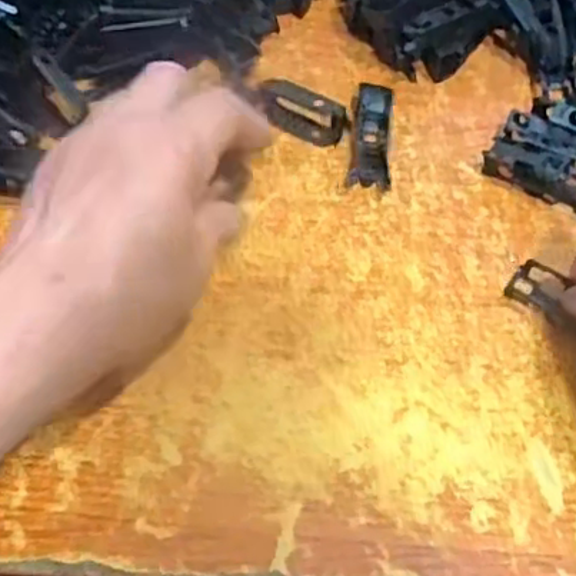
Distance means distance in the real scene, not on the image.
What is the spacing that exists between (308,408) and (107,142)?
0.127m

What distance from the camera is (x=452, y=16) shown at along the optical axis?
436 millimetres

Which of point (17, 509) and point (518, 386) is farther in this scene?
point (518, 386)

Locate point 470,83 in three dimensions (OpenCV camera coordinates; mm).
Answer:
(101, -112, 448)

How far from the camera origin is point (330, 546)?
301mm

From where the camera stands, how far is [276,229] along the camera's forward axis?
38.5 centimetres

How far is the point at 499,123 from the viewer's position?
0.427 metres

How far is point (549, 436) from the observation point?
0.327m

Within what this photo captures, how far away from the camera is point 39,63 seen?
402mm

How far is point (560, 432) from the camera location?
1.075 feet

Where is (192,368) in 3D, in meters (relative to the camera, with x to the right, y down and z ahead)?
(-0.038, 0.032, 0.340)

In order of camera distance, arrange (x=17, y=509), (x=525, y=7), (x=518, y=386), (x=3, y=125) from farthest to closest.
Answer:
(x=525, y=7) → (x=3, y=125) → (x=518, y=386) → (x=17, y=509)

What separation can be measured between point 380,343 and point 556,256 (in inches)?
3.82

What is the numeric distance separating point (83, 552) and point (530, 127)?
0.936 ft

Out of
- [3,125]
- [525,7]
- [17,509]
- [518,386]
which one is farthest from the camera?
[525,7]

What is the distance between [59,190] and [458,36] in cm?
24.8

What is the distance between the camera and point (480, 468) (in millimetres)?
319

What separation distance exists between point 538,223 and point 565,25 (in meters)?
0.135

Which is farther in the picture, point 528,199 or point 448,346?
point 528,199

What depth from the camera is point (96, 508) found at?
30.8cm

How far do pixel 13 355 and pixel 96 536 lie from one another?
0.077 m

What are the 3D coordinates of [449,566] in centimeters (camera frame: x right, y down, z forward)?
(5.8, 10.0, 29.8)

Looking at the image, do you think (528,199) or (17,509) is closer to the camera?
(17,509)
